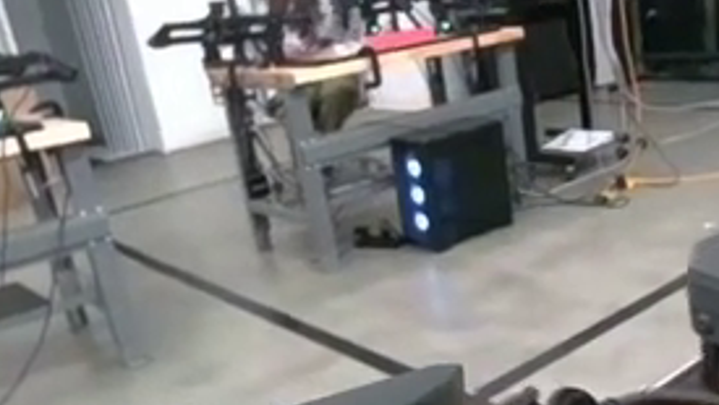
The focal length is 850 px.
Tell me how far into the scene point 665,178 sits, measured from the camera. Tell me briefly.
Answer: Somewhere near 12.6 ft.
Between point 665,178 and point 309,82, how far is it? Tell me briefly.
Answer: Estimated: 5.7 ft.
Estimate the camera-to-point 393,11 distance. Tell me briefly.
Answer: That's 12.8 ft.
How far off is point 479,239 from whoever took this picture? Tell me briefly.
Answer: 11.8 ft from the camera.
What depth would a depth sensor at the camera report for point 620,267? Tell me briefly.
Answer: I'd say 9.8 ft.
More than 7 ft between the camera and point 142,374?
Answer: yes
